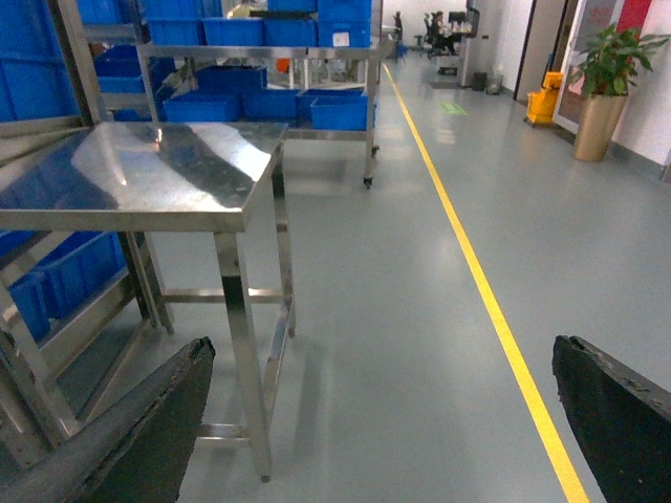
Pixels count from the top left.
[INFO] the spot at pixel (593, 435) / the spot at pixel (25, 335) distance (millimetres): 1048
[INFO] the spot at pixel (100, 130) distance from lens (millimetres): 1144
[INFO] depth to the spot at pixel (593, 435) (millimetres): 87
